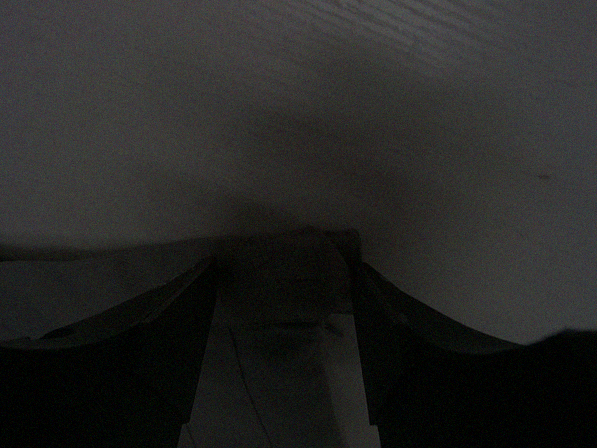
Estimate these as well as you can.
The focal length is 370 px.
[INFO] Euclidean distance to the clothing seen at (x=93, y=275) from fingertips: 0.083 metres.
